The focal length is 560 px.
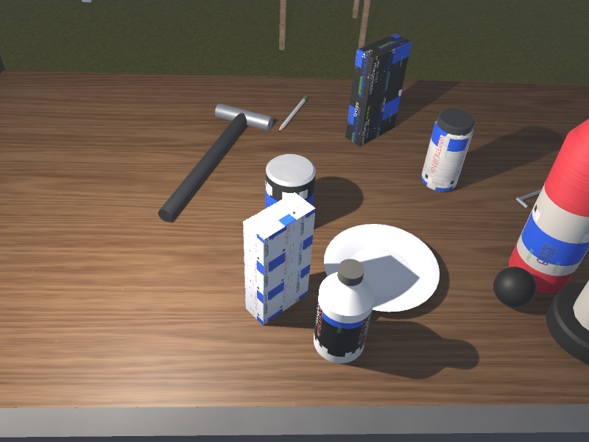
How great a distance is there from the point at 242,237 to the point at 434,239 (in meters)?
0.301

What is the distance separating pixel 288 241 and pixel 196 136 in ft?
1.480

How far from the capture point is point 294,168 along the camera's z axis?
32.68 inches

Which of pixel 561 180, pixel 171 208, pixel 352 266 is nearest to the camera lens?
pixel 352 266

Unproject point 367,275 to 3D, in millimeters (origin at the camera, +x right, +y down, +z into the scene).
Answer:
(108, 79, 829)

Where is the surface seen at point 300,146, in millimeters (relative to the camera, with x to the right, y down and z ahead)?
(12, -139, 1051)

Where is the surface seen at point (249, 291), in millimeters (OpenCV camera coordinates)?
(-60, 93, 744)

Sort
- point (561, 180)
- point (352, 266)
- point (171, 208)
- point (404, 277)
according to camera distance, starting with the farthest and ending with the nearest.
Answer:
point (171, 208) → point (404, 277) → point (561, 180) → point (352, 266)

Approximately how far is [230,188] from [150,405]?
40.1 cm

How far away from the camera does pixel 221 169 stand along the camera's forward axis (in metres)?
0.993

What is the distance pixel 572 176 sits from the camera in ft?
2.276

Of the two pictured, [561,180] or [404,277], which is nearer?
[561,180]

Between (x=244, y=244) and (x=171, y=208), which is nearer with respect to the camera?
(x=244, y=244)

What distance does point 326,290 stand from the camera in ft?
2.189

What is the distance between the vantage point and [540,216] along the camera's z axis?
29.95 inches

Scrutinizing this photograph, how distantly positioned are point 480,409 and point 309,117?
0.808 metres

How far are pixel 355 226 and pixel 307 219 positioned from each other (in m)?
0.210

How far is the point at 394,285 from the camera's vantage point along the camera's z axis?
817 mm

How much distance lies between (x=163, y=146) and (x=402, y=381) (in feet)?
1.960

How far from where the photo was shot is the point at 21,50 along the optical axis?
8.537ft

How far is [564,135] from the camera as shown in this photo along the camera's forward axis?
3.652 feet

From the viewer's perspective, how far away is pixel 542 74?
265.6cm
